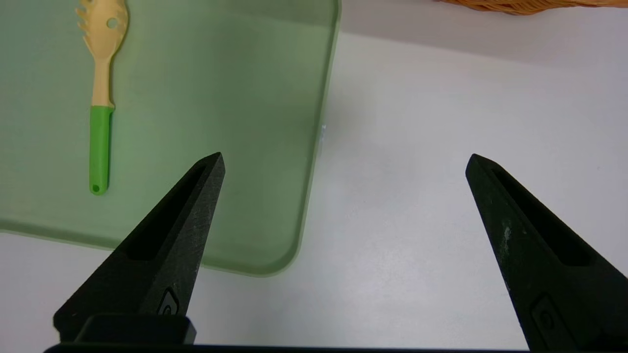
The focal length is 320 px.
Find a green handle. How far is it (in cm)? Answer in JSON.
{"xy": [101, 112], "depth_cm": 27.0}
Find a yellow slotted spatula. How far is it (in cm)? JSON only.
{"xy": [103, 25], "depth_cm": 26.9}
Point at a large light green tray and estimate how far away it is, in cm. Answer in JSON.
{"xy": [223, 62], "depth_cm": 28.2}
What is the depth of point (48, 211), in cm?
28.4
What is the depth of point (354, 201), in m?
0.28
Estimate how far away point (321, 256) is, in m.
0.29
